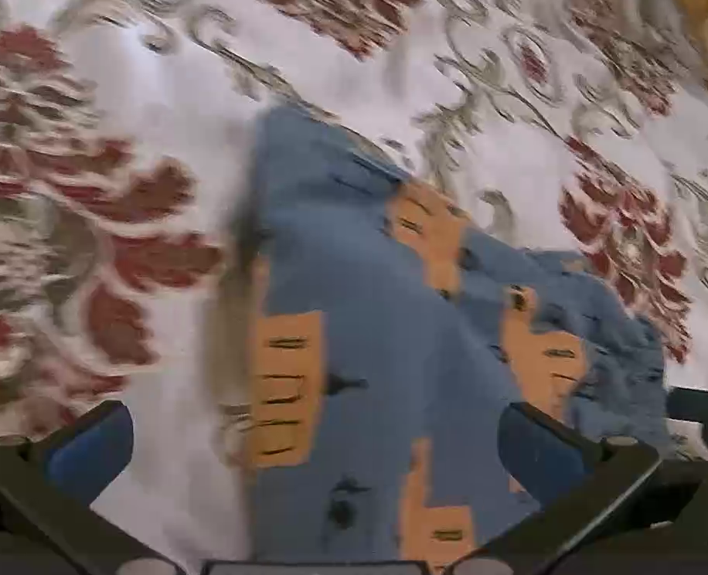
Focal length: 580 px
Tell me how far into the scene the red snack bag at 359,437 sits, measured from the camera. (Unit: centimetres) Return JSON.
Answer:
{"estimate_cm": null}
What's the distance to the white bed cover at 0,212 from the camera position? (Unit: centimetres) Return JSON.
Answer:
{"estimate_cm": 17}
